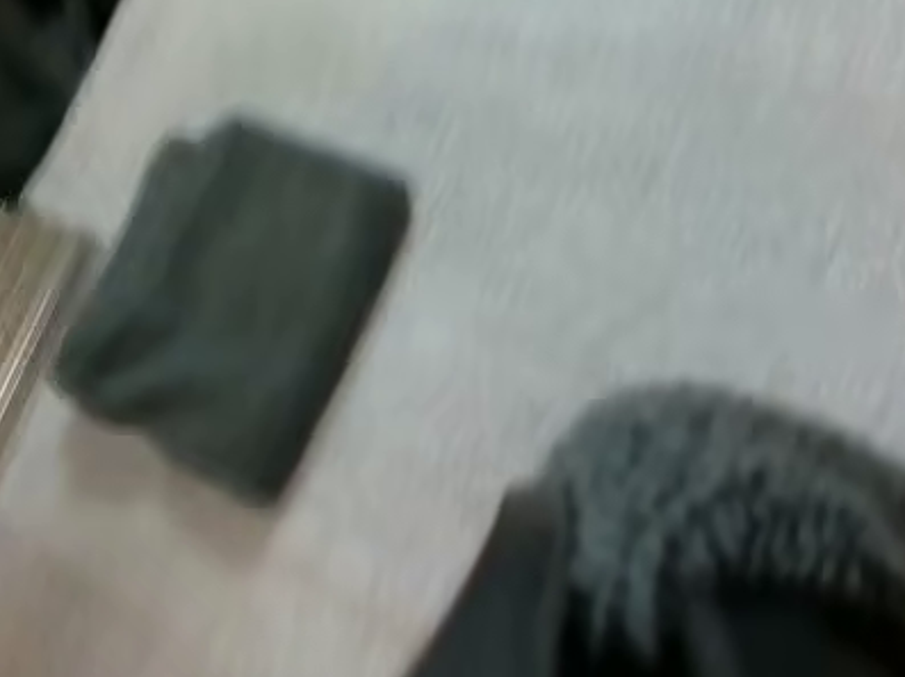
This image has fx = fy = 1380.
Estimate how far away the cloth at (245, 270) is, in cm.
60.7
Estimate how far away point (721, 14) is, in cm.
56.1
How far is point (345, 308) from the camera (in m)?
0.597
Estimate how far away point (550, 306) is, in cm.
55.5
